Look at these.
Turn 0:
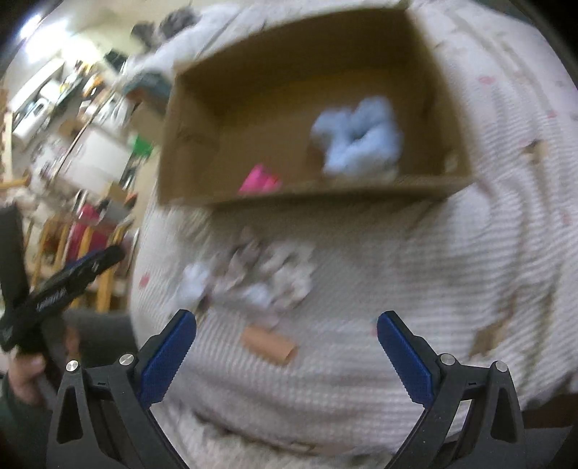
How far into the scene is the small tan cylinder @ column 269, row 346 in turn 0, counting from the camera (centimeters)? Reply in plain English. Its depth is about 17.8 centimetres.
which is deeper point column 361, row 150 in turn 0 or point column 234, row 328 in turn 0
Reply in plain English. Looks like point column 234, row 328 in turn 0.
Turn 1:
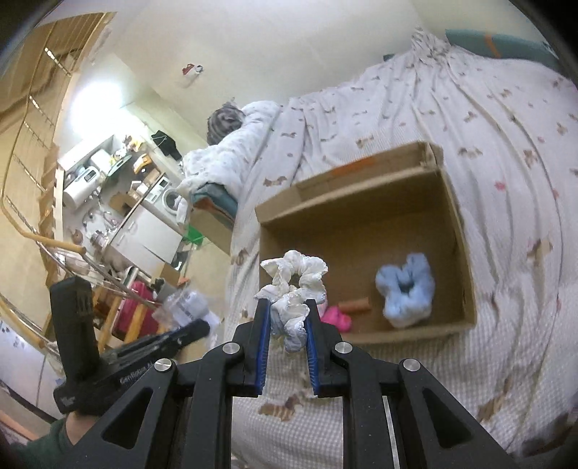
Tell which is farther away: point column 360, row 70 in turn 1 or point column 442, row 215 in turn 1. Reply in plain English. That would be point column 360, row 70 in turn 1.
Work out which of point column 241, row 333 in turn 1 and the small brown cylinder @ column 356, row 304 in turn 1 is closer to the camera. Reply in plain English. Point column 241, row 333 in turn 1, I think.
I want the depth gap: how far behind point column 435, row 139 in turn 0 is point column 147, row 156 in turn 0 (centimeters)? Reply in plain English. It's 166.3 centimetres deeper.
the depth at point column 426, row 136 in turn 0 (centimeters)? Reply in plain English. Somewhere near 17.3 centimetres.
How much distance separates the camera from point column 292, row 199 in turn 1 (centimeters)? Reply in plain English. Around 46.9 centimetres.
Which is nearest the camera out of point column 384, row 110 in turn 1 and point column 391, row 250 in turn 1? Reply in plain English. Point column 391, row 250 in turn 1 is nearer.
